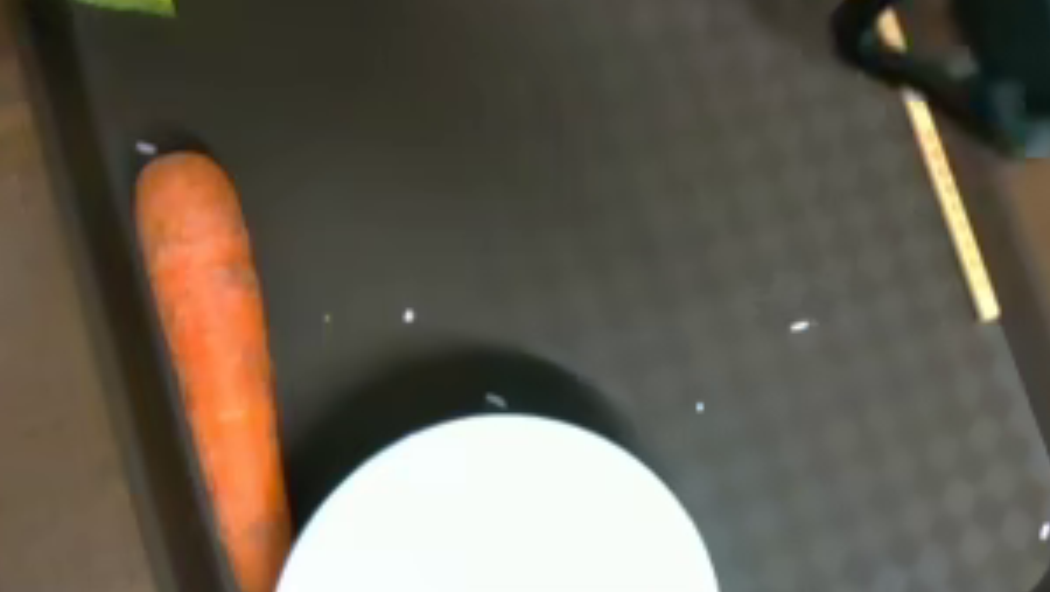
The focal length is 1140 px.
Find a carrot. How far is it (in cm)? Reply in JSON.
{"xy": [194, 243], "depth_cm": 31.8}
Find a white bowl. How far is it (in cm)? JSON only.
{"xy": [498, 516], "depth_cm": 32.8}
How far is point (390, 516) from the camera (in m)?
0.310
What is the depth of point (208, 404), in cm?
31.6
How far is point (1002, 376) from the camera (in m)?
0.411
